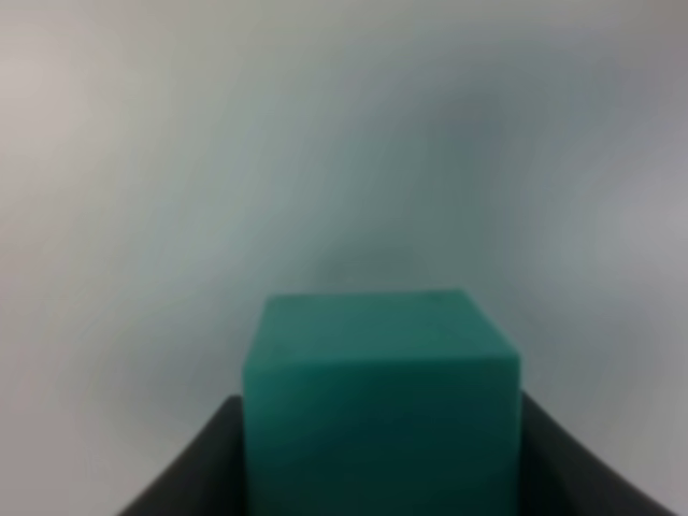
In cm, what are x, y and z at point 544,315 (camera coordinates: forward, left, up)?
(18.2, -5.7, -1.5)

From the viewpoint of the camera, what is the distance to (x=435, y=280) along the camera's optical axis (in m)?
0.174

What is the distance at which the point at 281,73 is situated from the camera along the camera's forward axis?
0.507 feet

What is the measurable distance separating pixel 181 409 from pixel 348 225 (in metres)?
0.063

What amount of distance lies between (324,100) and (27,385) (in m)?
0.099

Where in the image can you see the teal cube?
[382, 398]

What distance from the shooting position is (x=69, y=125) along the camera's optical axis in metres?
0.147

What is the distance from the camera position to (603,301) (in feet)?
0.607

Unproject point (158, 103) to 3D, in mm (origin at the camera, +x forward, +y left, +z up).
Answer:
(150, 42, 37)

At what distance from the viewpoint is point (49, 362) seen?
0.156m

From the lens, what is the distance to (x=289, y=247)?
0.163m

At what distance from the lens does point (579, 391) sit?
0.616 feet

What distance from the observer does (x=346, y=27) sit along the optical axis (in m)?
0.156

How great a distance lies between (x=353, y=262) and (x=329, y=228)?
1.1cm

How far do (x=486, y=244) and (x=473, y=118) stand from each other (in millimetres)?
33
